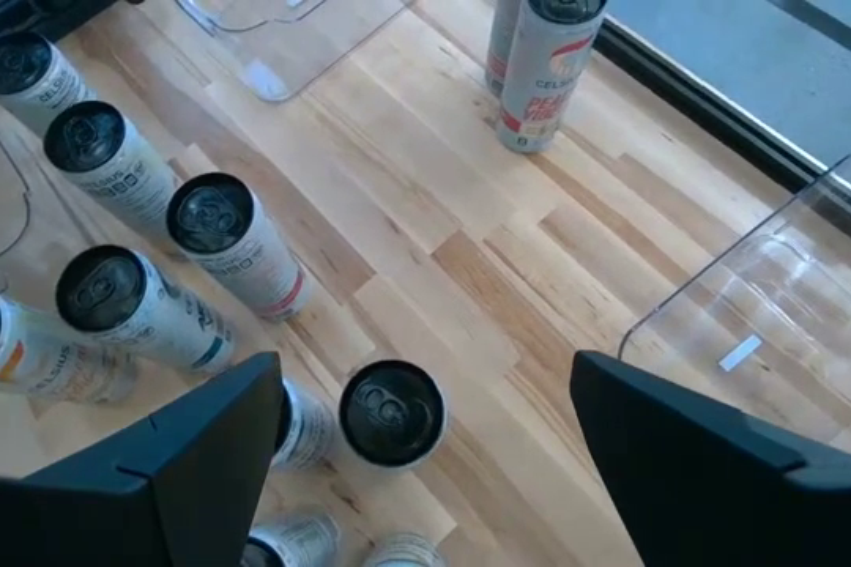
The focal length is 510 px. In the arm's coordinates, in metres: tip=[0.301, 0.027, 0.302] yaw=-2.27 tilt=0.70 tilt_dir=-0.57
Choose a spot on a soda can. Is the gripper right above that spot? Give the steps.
Soda can: at (125, 304)
Where the gripper would land: (438, 421)
Offset right in the image ~ -0.177 m
Offset up in the image ~ 0.066 m
Image right, in the arm's axes = (cos(yaw), sin(yaw)) = (cos(-2.27), sin(-2.27)) = (-0.644, -0.765)
Image up, in the arm's axes = (-sin(yaw), cos(yaw)) = (0.765, -0.644)
Move = offset right * image right + offset up * image up = -0.177 * (-0.644, -0.765) + 0.066 * (0.765, -0.644) = (0.164, 0.093) m
New position = tip + move = (0.301, 0.027) + (0.164, 0.093) = (0.465, 0.120) m
Distance to move = sqrt(0.164**2 + 0.093**2) = 0.189 m
Lined up (within 0.02 m)? 0.189 >= 0.02, so no
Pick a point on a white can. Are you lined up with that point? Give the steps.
White can: at (30, 77)
Where the gripper would land: (438, 421)
Offset right in the image ~ -0.273 m
Offset up in the image ~ 0.230 m
Image right, in the arm's axes = (cos(yaw), sin(yaw)) = (cos(-2.27), sin(-2.27)) = (-0.644, -0.765)
Image up, in the arm's axes = (-sin(yaw), cos(yaw)) = (0.765, -0.644)
Move = offset right * image right + offset up * image up = -0.273 * (-0.644, -0.765) + 0.230 * (0.765, -0.644) = (0.352, 0.061) m
New position = tip + move = (0.301, 0.027) + (0.352, 0.061) = (0.653, 0.088) m
Distance to move = sqrt(0.352**2 + 0.061**2) = 0.357 m
Lined up (within 0.02 m)? 0.357 >= 0.02, so no
